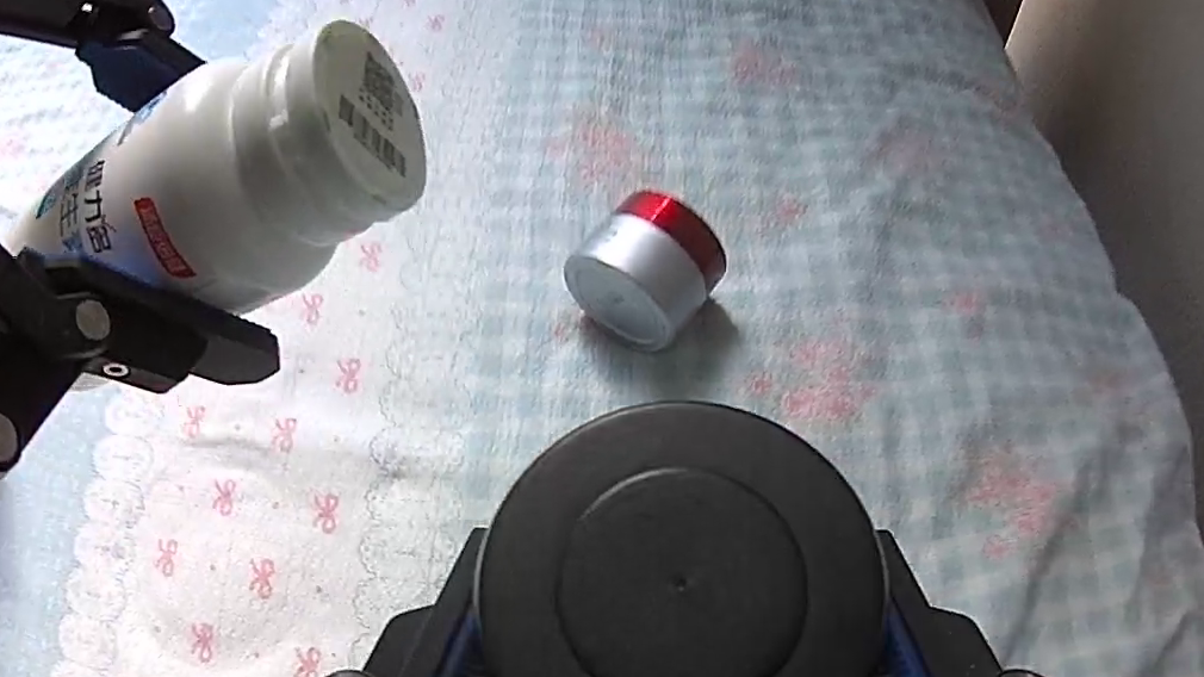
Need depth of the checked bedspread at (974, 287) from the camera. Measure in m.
Roughly 0.332 metres from the viewpoint.
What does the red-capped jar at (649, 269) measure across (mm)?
About 63 millimetres.
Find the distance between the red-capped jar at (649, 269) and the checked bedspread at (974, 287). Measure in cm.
About 16.6 centimetres.
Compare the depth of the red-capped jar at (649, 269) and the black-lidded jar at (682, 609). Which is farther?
My answer is the red-capped jar.
